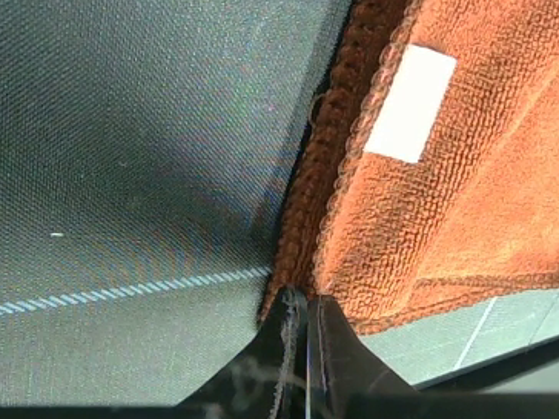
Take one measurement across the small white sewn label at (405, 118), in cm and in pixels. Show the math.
Real size ≈ 2.6 cm
Opposite edges: (390, 157), (434, 51)
Size in the image = √((434 - 390)² + (157 - 51)²) = 115 px
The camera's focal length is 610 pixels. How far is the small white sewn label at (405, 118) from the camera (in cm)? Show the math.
Distance = focal length · real size / size in the image = 610 · 2.6 / 115 = 13.8 cm
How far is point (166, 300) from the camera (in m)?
0.139
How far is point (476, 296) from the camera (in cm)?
20.6
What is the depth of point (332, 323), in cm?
11.9
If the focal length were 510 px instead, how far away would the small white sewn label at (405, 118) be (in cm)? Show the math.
Distance = focal length · real size / size in the image = 510 · 2.6 / 115 = 11.5 cm
